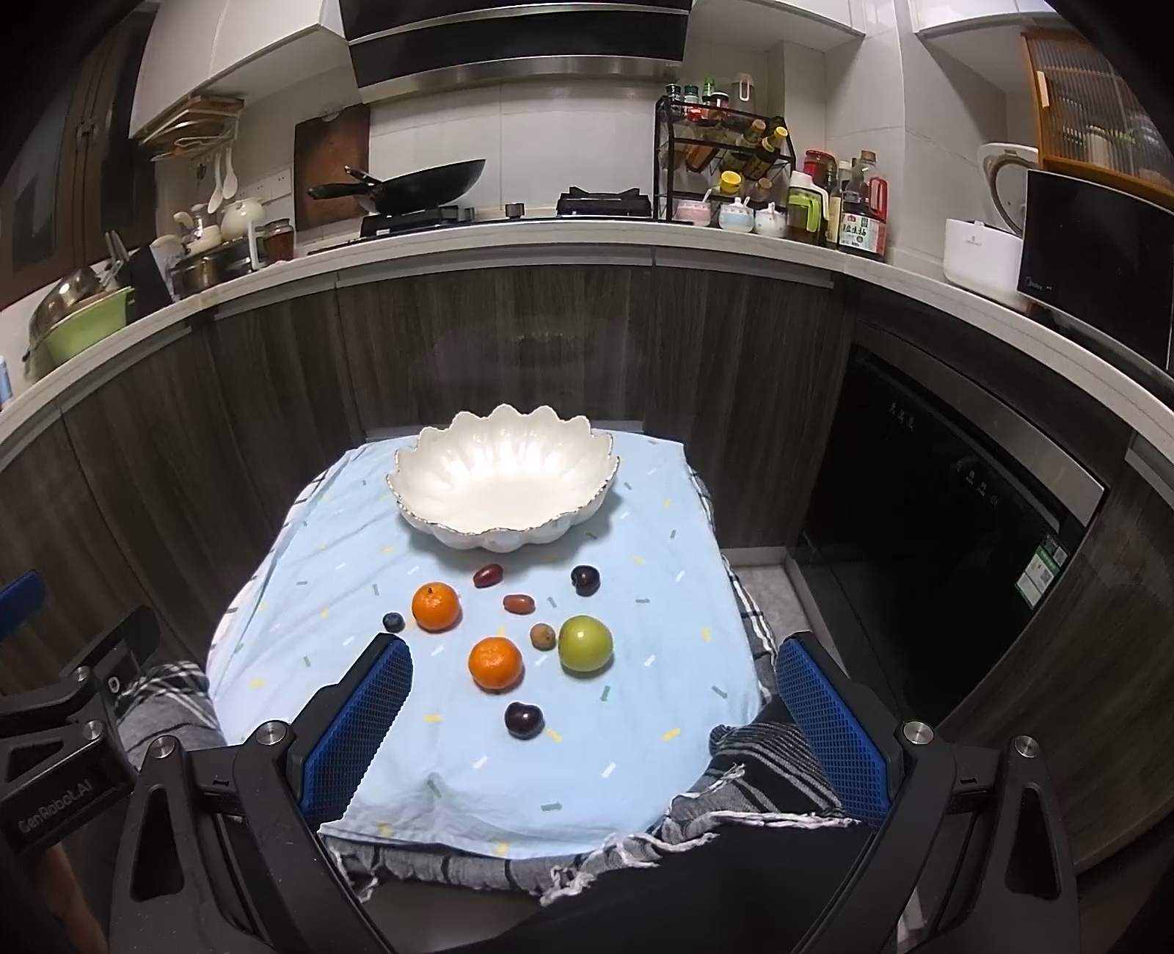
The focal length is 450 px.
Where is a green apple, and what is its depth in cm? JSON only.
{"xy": [585, 641], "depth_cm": 36.2}
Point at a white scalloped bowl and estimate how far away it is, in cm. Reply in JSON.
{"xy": [503, 481], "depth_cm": 61.7}
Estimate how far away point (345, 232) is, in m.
1.042
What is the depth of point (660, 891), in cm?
17.8
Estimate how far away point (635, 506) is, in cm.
57.4
